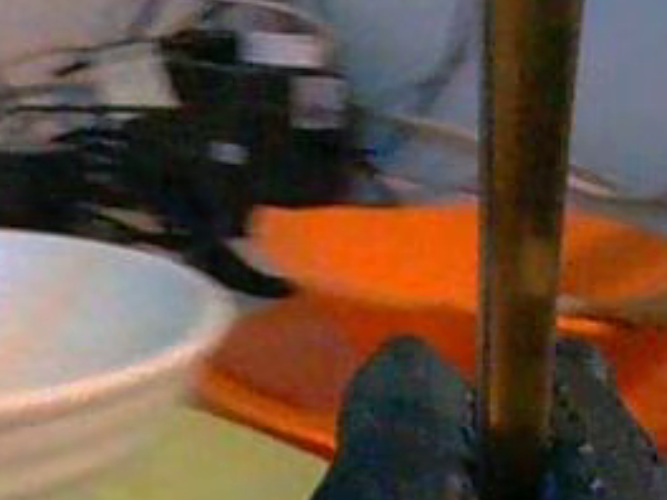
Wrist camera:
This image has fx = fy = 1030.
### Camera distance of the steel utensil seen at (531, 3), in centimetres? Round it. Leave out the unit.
7

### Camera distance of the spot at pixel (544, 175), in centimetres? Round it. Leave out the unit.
7

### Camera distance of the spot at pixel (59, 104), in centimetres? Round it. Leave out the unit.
77

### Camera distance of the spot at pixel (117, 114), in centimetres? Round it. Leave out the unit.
67

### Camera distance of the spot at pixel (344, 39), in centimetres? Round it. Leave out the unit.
73

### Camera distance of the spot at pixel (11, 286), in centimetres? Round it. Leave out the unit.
30

